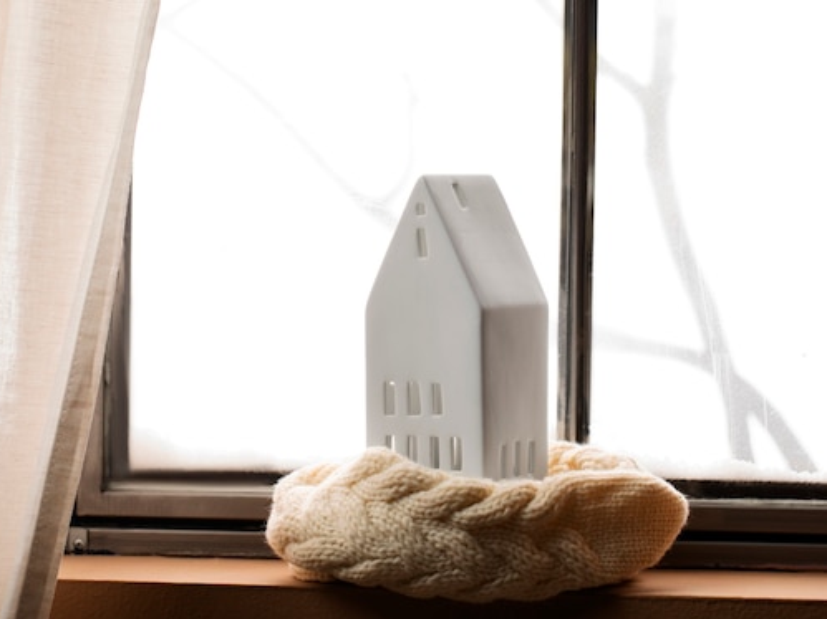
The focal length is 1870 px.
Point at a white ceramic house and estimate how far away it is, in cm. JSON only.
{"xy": [459, 335], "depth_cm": 111.1}
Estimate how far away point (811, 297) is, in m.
1.22
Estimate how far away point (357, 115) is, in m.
1.24
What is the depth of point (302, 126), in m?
1.24
